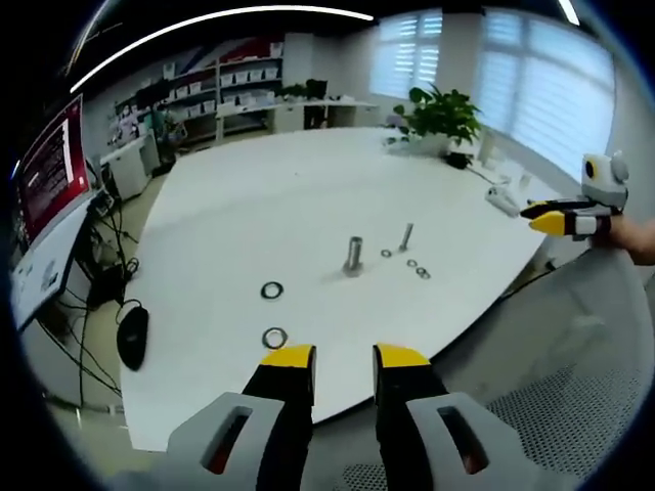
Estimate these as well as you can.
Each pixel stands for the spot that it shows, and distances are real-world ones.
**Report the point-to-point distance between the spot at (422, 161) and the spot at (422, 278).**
0.663 m.

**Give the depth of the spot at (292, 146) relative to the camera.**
0.837 m.

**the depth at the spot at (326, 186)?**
0.564 m.

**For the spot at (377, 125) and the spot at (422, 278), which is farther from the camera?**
The spot at (377, 125).

